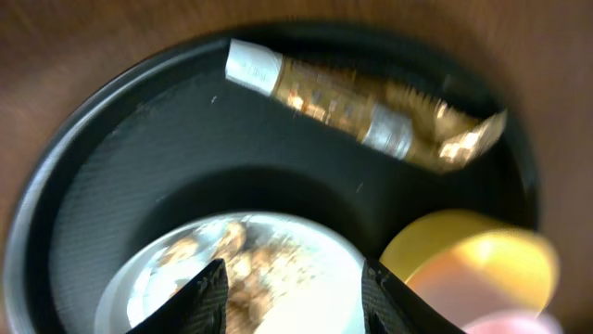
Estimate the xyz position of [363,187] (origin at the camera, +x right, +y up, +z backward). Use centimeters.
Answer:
(4.6, -1.4, -21.1)

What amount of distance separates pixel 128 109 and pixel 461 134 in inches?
7.55

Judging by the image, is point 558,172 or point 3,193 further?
point 558,172

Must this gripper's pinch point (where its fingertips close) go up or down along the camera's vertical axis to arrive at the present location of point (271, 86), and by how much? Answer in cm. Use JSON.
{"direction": "up", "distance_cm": 7.1}

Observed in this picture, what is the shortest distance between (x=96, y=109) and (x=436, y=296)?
0.20 metres

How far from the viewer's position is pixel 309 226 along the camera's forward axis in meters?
0.20

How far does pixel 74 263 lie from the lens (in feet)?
0.63

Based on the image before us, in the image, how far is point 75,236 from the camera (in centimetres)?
18.6

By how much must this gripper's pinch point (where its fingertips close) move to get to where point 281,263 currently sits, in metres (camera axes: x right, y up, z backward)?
(-0.011, -0.031, -0.111)

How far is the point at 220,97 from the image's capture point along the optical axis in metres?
0.17

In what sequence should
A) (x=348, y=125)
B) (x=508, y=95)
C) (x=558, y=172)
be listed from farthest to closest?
(x=558, y=172)
(x=508, y=95)
(x=348, y=125)

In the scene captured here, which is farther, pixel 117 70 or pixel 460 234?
pixel 460 234

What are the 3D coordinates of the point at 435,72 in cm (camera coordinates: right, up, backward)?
(8.0, 5.5, -17.4)

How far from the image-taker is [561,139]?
22.6 cm

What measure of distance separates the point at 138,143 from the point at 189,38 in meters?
0.07

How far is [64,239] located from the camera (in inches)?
7.29

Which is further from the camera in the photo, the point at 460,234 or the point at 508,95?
the point at 508,95

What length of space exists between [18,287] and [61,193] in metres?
0.06

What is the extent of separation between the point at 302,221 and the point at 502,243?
127 millimetres

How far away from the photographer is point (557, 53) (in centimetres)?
20.0

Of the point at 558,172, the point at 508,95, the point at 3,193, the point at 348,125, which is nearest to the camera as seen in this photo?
the point at 348,125

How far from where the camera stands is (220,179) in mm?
191

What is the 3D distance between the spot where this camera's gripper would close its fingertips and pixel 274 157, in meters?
0.11

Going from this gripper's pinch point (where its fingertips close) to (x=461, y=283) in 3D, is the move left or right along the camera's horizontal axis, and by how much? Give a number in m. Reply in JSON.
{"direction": "right", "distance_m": 0.091}

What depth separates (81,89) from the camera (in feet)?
0.53

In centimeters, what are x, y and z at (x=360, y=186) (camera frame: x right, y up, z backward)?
(4.4, -1.3, -21.0)

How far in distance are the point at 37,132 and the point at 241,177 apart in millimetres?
116
